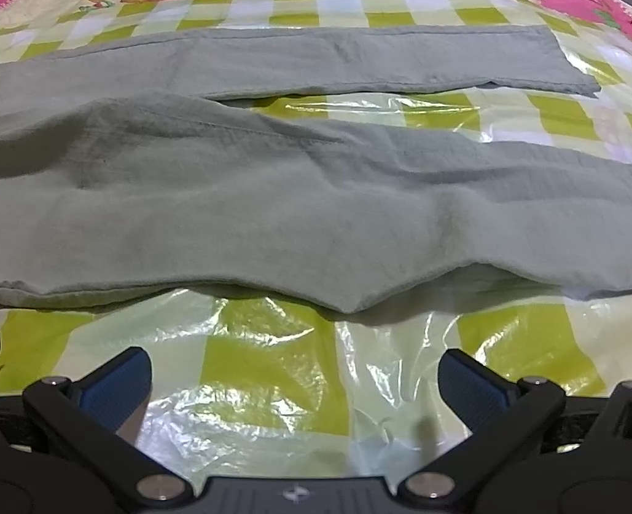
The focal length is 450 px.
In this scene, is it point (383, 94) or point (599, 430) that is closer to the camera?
point (599, 430)

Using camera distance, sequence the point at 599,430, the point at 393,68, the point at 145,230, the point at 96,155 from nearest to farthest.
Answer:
1. the point at 599,430
2. the point at 145,230
3. the point at 96,155
4. the point at 393,68

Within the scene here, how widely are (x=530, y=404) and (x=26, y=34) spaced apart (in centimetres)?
73.2

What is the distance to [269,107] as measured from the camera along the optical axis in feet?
1.074

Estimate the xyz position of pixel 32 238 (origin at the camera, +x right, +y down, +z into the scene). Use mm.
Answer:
(-162, -10, 226)

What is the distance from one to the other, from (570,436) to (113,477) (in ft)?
0.283

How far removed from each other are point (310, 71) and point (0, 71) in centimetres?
37.0

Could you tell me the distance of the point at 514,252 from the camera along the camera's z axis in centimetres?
21.2

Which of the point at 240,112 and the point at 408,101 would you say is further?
the point at 408,101

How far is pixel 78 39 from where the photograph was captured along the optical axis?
48.2 centimetres

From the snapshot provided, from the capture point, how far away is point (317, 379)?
6.79 inches

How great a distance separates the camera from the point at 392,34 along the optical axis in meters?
0.445

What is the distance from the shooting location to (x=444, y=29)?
450 millimetres

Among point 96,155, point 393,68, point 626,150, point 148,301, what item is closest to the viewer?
point 148,301

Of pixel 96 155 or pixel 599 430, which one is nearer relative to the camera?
pixel 599 430

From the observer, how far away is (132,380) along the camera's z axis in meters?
0.113

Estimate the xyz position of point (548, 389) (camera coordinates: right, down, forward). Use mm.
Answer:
(49, 28, 85)

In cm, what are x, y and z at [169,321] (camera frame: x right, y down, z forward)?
(-6.1, 2.7, 18.4)

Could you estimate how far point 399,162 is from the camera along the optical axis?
0.289 meters

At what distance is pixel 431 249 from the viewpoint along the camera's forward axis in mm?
221

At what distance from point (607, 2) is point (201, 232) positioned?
1017 millimetres

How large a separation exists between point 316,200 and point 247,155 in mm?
63

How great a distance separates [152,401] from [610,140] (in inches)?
14.89
